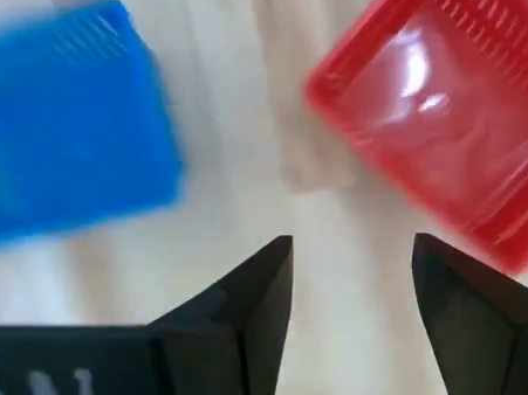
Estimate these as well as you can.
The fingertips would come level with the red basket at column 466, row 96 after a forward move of 17 centimetres.
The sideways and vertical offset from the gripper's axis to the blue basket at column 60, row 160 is 19 centimetres left and 2 centimetres down.
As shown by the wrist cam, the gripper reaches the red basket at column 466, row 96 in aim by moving up.
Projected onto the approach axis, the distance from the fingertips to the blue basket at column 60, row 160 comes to 16 centimetres.
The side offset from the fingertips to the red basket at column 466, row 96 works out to 9 centimetres right.
